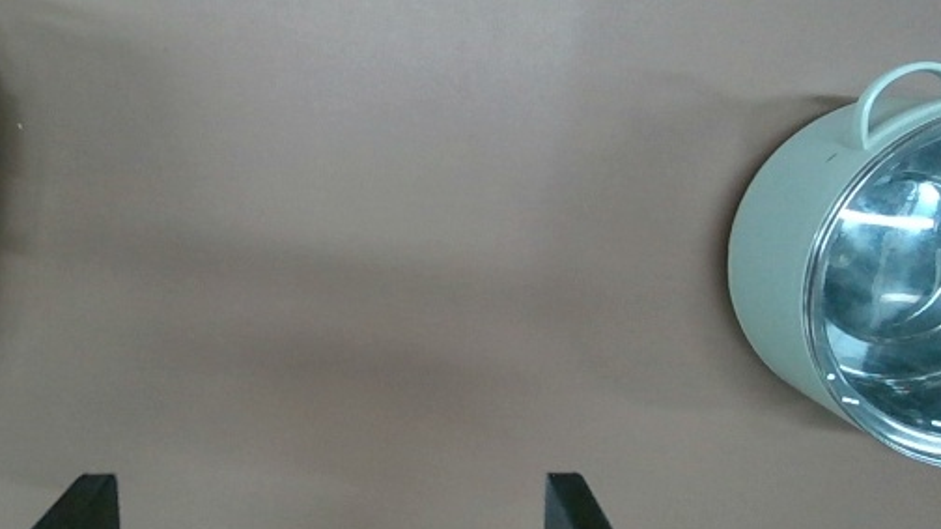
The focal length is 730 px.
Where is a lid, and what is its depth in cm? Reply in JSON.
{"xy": [889, 277], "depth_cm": 53.6}
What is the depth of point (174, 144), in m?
0.58
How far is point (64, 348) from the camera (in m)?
0.61
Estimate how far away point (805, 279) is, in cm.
45.8
